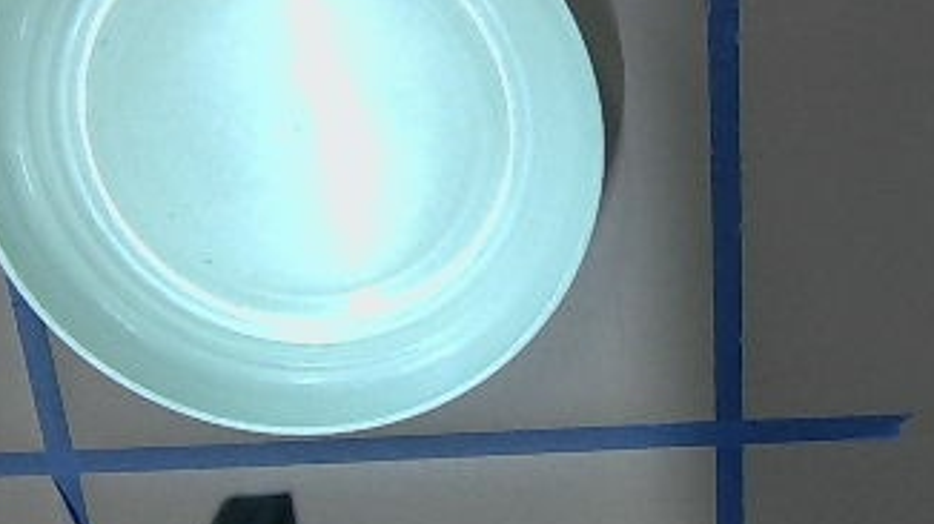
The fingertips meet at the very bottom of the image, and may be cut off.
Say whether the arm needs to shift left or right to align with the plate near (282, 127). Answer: Left.
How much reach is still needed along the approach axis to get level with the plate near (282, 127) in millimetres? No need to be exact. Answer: 272 mm.
